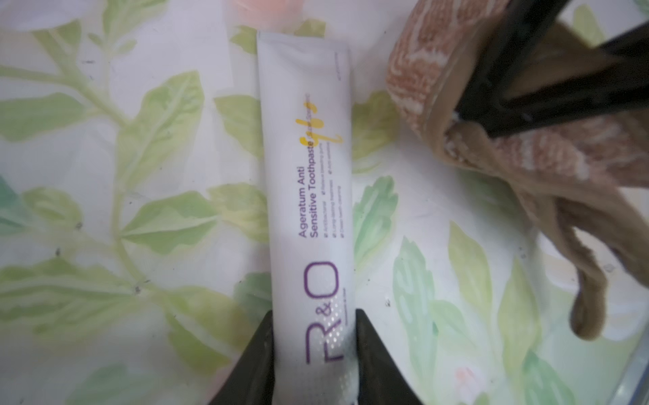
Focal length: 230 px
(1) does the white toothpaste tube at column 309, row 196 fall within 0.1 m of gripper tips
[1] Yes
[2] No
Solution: [1]
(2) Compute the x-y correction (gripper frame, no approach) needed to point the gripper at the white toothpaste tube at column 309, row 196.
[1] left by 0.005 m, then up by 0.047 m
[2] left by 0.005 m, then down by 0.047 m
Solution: [1]
